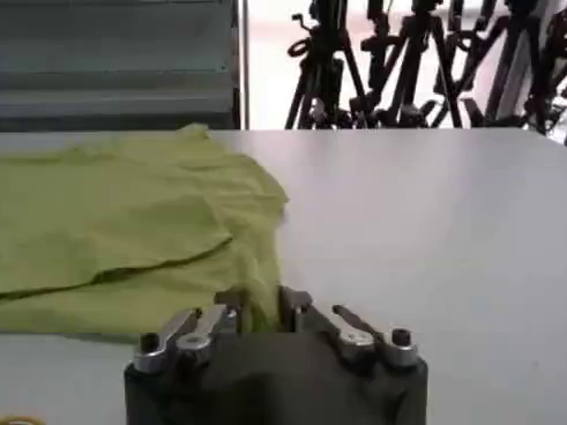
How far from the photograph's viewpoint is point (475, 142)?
0.497 m

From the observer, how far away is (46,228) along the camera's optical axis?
0.287 m

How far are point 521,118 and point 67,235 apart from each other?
1213 mm

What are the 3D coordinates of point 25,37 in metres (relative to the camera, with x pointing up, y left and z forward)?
(0.565, 0.833, 1.173)

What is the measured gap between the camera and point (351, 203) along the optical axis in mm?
345

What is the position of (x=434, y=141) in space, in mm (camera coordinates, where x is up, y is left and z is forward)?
(89, -189, 498)

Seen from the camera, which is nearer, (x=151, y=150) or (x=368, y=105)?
(x=151, y=150)

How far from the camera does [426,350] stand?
0.204m

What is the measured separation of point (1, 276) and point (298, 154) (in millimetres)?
313

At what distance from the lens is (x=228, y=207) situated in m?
0.324

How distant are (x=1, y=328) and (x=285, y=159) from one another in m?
0.308

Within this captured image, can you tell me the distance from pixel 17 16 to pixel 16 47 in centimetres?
9.5

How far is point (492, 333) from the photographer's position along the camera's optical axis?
0.713ft

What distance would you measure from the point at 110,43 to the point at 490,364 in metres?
1.355

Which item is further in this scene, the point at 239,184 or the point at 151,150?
the point at 151,150

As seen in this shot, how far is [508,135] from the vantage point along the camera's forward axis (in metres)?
0.528

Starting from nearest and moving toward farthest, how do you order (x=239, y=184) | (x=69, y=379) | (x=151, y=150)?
(x=69, y=379), (x=239, y=184), (x=151, y=150)

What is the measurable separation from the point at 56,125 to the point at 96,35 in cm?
33.7

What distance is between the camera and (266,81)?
1.332m

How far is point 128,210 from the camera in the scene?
0.990 feet

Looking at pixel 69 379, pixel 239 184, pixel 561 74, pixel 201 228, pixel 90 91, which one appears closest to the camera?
pixel 69 379

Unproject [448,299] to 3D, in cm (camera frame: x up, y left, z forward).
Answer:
(-5.3, -10.0, 23.9)

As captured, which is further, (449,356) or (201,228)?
(201,228)
